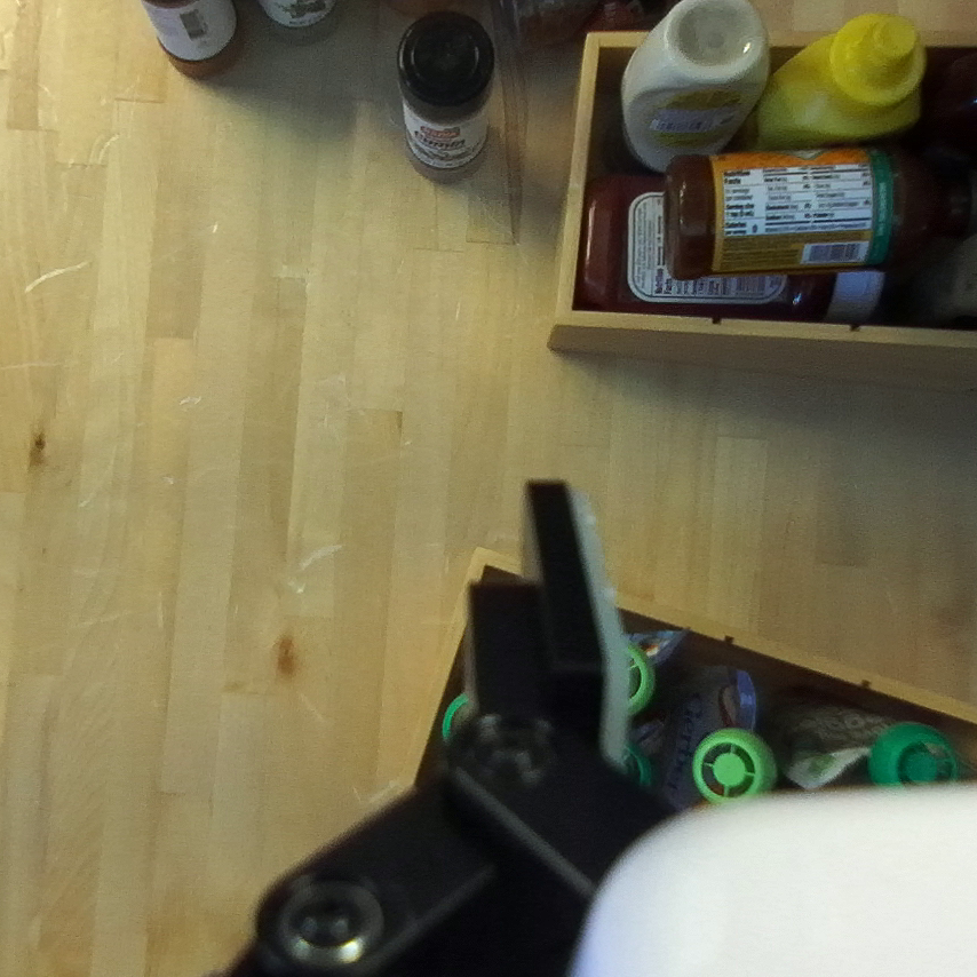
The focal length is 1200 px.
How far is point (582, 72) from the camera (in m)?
0.589
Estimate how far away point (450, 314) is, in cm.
64.6
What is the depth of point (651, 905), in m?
0.085
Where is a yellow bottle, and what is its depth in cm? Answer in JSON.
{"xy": [839, 97], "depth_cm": 51.1}
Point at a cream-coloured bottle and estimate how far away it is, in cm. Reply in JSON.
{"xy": [693, 80], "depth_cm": 50.5}
